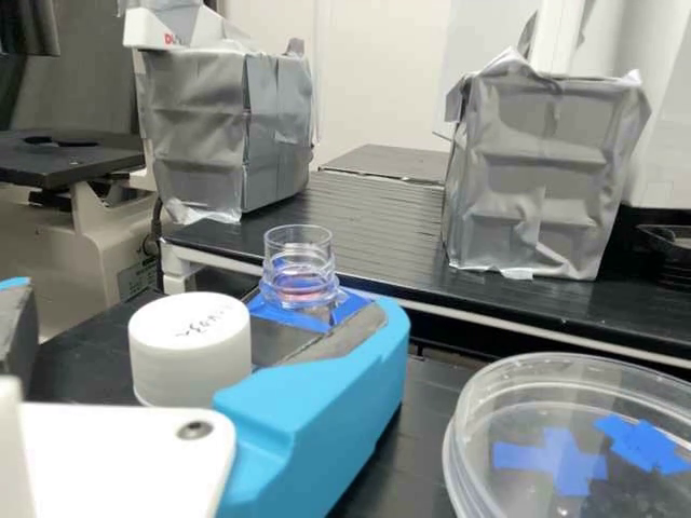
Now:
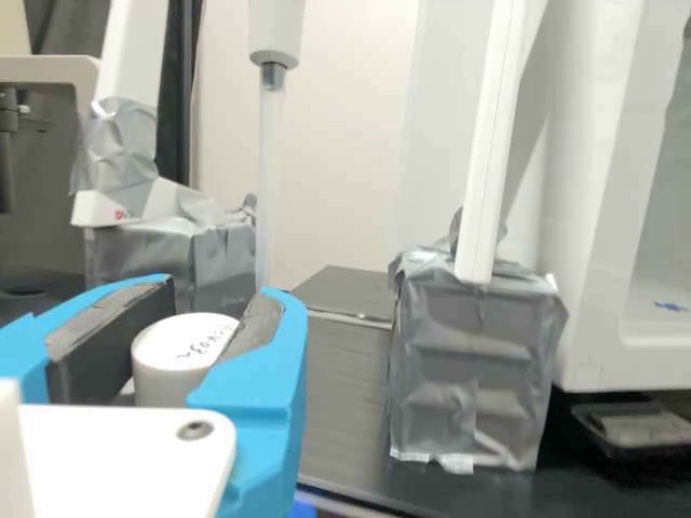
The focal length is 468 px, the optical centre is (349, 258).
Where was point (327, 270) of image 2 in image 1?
[367, 147]
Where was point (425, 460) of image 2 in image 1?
[485, 268]
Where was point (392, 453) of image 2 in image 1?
[451, 264]
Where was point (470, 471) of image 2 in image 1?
[529, 277]
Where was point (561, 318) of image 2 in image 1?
[643, 116]
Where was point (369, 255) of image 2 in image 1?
[407, 143]
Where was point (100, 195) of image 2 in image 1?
[149, 14]
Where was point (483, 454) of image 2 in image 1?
[543, 266]
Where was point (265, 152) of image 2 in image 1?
out of view
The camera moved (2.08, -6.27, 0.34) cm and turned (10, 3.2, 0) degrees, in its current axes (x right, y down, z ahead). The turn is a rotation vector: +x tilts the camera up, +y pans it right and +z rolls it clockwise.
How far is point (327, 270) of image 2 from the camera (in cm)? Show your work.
Same point in image 1: (367, 147)
Lens distortion: small
With the camera's turn undone = (367, 147) rotated by (-10, -3.2, 0) degrees = (341, 231)
Disparity in y = 231 - 270 = -39 px
Pixels from centre = 231 - 258 = -27 px
Depth = (focal length · move down - pixels from centre · move ahead) / disparity = (468 · (-6.27) - (-27) · 0.34) / (-39) = (-2934.36 - (-9.18)) / (-39) = -2925.18 / (-39) = 75.0 cm
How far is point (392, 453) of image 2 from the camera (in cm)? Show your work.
Same point in image 1: (451, 264)
Lens distortion: small
With the camera's turn undone = (451, 264) rotated by (-10, -3.2, 0) degrees = (425, 346)
Disparity in y = 346 - 453 = -107 px
Pixels from centre = 346 - 258 = 88 px
Depth = (focal length · move down - pixels from centre · move ahead) / disparity = (468 · (-6.27) - 88 · 0.34) / (-107) = (-2934.36 - 29.92) / (-107) = -2964.28 / (-107) = 27.7 cm
